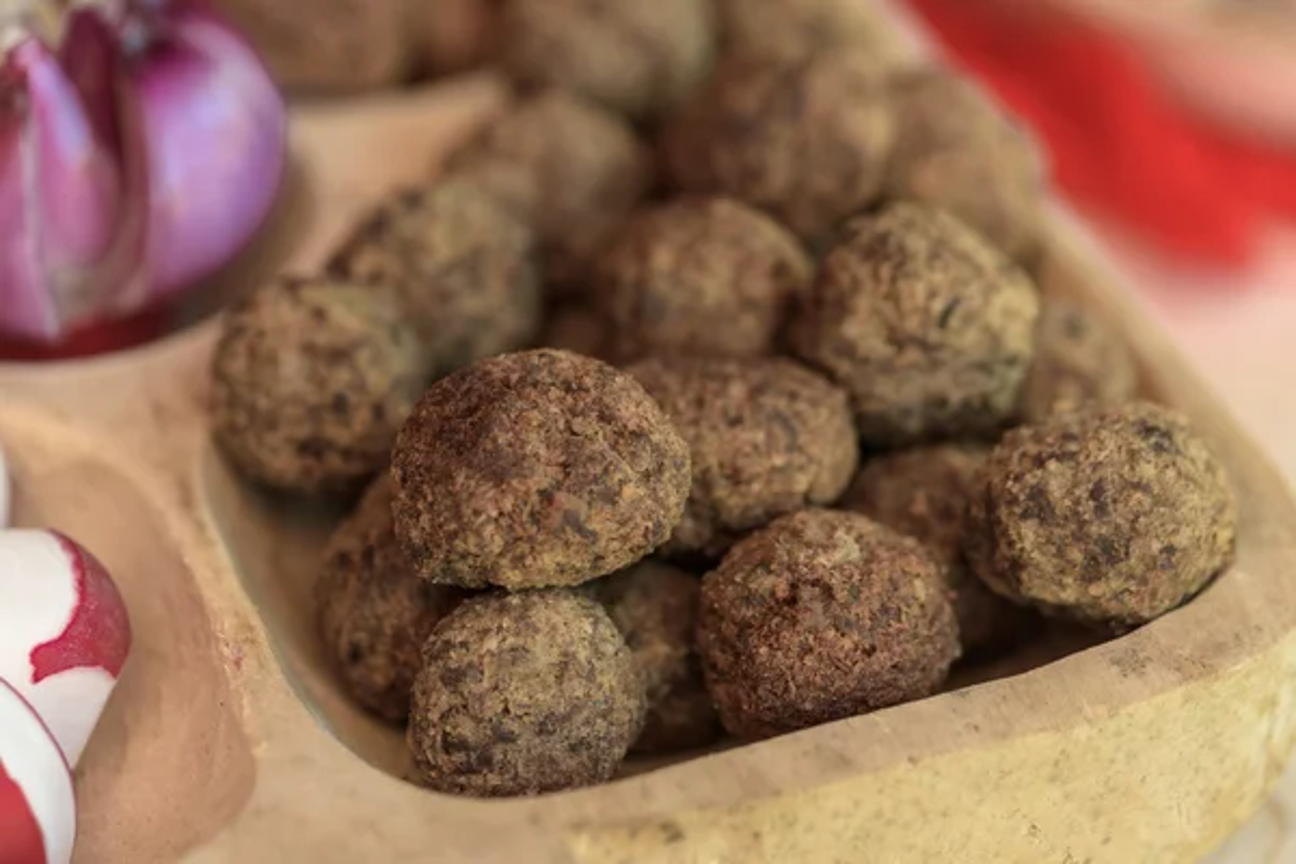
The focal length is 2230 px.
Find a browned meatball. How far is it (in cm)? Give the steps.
Location: (536, 474)
Endpoints: (396, 493), (687, 454)
Span in pixels = √((687 − 396)² + (493 − 454)²) = 294 px
Physical span ≈ 3.9 cm
Depth = focal length × physical span ÷ span in pixels = 2230 × 3.9 ÷ 294 = 29.6 cm
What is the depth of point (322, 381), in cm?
33.7
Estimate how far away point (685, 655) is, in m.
0.319
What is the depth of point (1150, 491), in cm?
30.7
